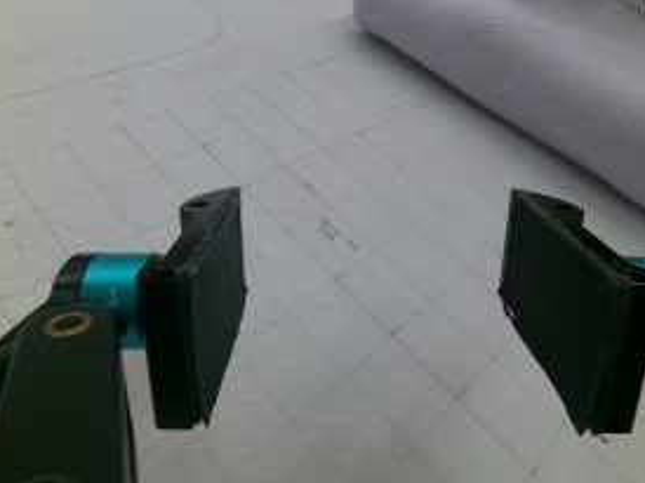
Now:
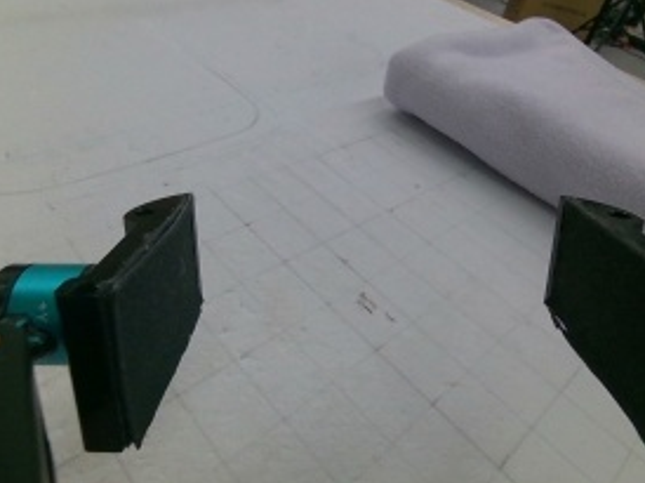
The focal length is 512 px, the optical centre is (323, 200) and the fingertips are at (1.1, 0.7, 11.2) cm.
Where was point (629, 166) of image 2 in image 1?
[609, 102]
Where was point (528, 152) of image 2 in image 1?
[502, 87]
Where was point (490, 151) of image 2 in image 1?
[464, 83]
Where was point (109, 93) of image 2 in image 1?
[54, 0]
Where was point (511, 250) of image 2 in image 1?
[487, 177]
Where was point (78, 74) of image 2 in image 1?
out of view
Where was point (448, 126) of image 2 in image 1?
[420, 55]
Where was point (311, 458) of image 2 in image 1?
[261, 389]
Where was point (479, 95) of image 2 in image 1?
[449, 24]
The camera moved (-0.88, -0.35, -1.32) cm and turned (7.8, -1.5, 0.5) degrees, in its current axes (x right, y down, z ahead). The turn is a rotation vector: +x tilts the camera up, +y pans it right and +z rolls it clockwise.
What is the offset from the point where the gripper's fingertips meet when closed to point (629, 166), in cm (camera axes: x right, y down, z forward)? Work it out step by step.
Same point in image 1: (609, 102)
Lens distortion: too large to triangulate
Estimated depth: about 21.8 cm
Right of the camera: about 13.2 cm
Down from the camera: about -1.5 cm
Offset = (right, down, depth) - fingertips = (13.2, -1.5, 21.8) - (1.1, 0.7, 11.2) = (12.1, -2.2, 10.6) cm
Between the fingers? no
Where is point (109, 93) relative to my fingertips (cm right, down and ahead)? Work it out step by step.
Same point in image 1: (54, 0)
Lens distortion: small
With the camera's turn undone = (54, 0) rotated by (-7.8, 1.5, -0.5) degrees = (80, 81)
Shift in x = 80 - 109 = -29 px
Pixels from centre = 80 - 323 = -243 px
Depth = (focal length * move right - pixels from centre * move ahead) / shift = (512 * (-0.88) - (-243) * (-1.32)) / (-29) = (-450.56 - 320.76) / (-29) = -771.32 / (-29) = 26.6 cm
Right of the camera = (x - centre x) * depth / focal length = (109 - 323) * 26.6 / 512 = -11.1 cm
Down from the camera = (y - centre y) * depth / focal length = (93 - 200) * 26.6 / 512 = -5.6 cm
Offset = (right, down, depth) - fingertips = (-11.1, -5.6, 26.6) - (1.1, 0.7, 11.2) = (-12.2, -6.3, 15.4) cm
Between the fingers? no
